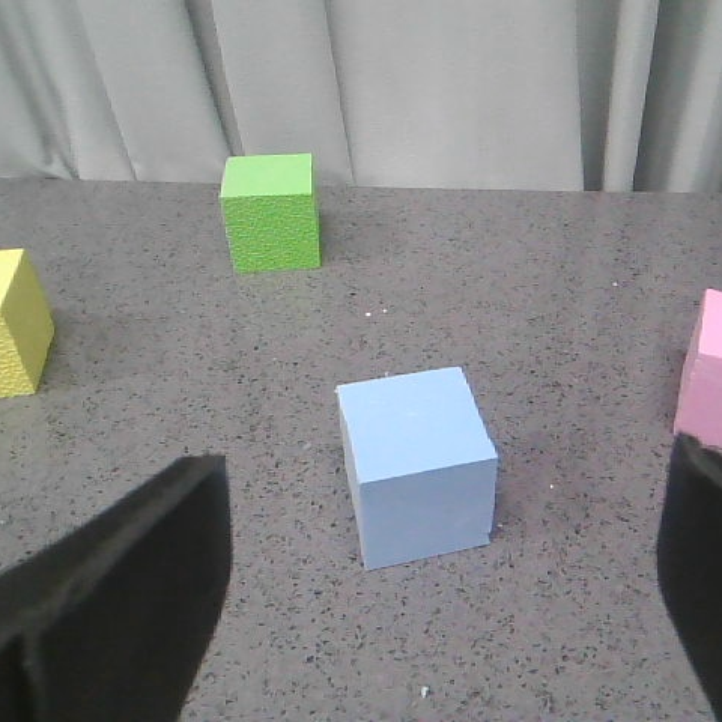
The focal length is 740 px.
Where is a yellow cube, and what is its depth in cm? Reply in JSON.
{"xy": [6, 316], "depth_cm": 39.4}
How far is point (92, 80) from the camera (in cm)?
59.0
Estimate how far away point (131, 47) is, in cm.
55.7
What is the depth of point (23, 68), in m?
0.589
